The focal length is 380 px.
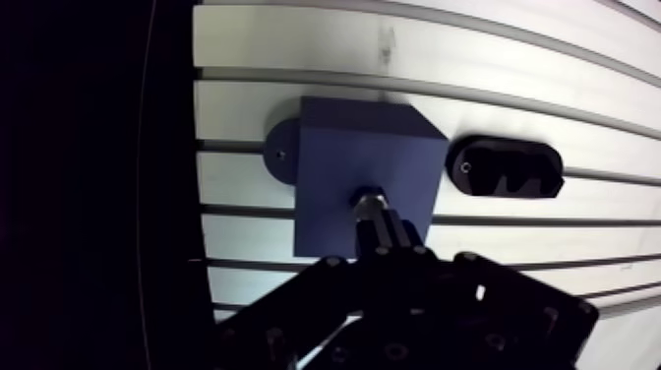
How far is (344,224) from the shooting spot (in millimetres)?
199

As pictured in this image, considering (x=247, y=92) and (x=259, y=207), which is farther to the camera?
(x=259, y=207)

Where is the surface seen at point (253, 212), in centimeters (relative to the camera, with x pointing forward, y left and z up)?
(27.9, 4.7, -1.7)

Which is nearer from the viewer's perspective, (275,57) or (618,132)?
(275,57)

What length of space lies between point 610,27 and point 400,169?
229 millimetres

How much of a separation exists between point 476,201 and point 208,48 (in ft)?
0.741

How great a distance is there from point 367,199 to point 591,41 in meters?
0.227

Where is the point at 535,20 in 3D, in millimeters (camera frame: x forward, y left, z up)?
(215, -155, 119)

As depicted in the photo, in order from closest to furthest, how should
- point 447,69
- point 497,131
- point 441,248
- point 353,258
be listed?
1. point 353,258
2. point 447,69
3. point 497,131
4. point 441,248

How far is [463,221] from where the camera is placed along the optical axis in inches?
11.43

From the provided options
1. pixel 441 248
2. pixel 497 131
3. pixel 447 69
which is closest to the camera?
pixel 447 69

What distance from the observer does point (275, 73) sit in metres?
0.237

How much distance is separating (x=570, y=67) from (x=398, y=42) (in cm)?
14.1

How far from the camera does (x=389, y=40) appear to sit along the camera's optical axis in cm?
22.3

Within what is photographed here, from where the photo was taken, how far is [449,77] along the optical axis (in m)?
0.235

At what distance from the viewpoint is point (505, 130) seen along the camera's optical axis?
25.2 cm

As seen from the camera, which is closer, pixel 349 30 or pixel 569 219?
pixel 349 30

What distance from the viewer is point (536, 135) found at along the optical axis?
0.834ft

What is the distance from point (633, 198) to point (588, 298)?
135 mm

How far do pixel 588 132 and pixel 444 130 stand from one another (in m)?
0.139

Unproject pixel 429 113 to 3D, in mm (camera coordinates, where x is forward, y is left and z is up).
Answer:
(247, -77, 51)

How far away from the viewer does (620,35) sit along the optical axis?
216 mm

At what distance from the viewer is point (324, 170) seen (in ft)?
0.607
